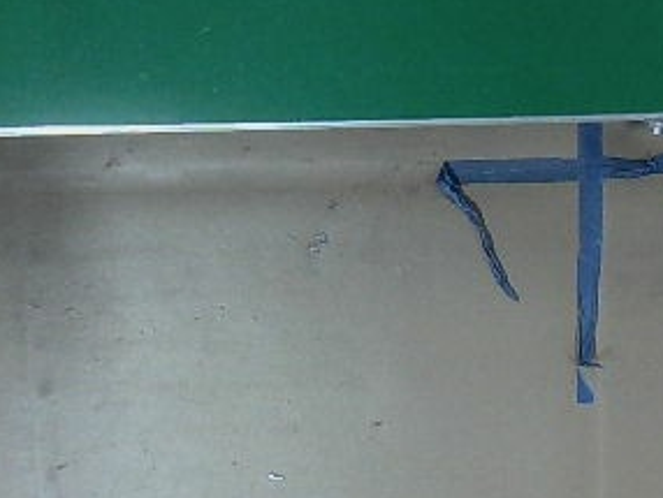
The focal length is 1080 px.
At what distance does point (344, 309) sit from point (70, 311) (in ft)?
0.402

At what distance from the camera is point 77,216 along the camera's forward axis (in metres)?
0.491

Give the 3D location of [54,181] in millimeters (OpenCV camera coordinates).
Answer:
(-120, -28, 492)

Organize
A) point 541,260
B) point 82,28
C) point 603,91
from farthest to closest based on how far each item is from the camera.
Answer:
point 541,260, point 82,28, point 603,91

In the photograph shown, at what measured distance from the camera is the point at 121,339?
49.2 centimetres

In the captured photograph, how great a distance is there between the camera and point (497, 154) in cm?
46.1

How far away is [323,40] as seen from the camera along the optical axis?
401mm

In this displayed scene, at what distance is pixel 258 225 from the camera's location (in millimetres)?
479

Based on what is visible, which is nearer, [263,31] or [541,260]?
[263,31]

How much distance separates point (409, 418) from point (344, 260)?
0.075 m

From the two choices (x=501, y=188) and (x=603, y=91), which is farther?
(x=501, y=188)

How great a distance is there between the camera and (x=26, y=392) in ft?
1.640

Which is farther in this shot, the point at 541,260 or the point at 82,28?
the point at 541,260

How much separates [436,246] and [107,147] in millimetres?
149

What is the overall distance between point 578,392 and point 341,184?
0.137 m

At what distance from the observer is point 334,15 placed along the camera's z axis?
15.73 inches

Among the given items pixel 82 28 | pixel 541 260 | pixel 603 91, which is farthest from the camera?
pixel 541 260

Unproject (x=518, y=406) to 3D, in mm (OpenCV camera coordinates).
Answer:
(82, 69, 466)

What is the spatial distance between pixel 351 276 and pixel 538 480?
0.123 metres

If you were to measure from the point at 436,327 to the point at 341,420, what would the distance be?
2.35 inches

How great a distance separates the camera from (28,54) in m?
0.417

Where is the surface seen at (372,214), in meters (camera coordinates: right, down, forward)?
(0.018, -0.015, 0.471)

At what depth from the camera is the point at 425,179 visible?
467mm
